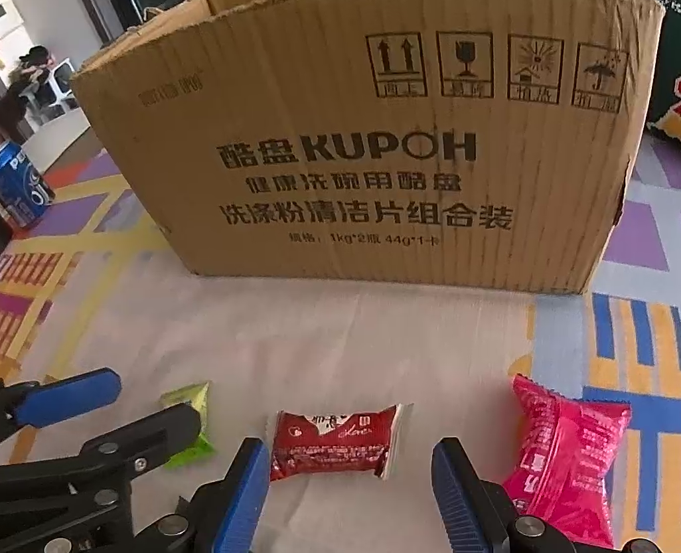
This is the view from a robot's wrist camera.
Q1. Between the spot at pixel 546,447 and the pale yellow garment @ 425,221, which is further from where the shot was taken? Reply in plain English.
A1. I can't find the pale yellow garment in this picture.

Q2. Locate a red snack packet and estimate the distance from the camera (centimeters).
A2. 338,435, 14.9 cm

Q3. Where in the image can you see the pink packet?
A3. 567,465

